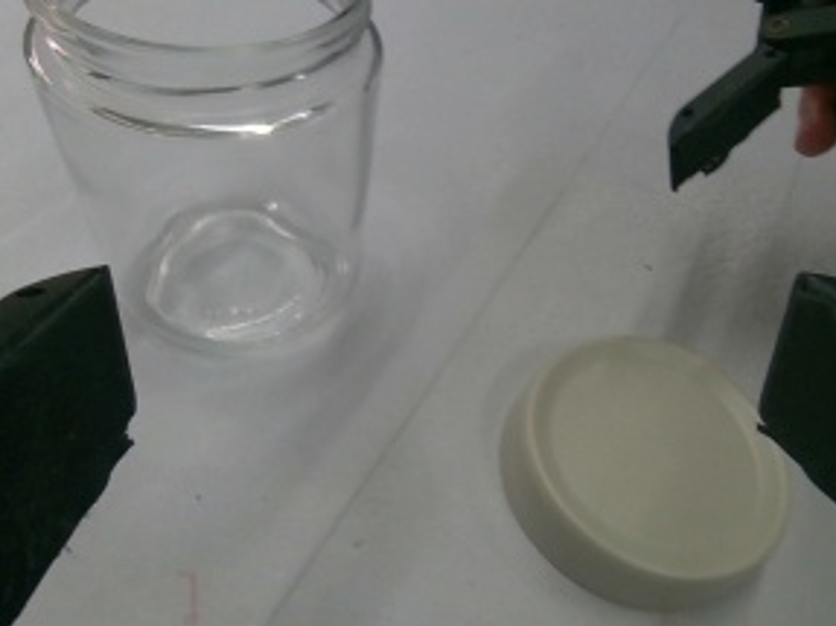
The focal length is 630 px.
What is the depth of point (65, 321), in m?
0.073
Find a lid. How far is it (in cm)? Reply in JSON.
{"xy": [645, 478], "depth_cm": 17.9}
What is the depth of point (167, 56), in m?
0.144
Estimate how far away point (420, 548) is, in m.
0.178
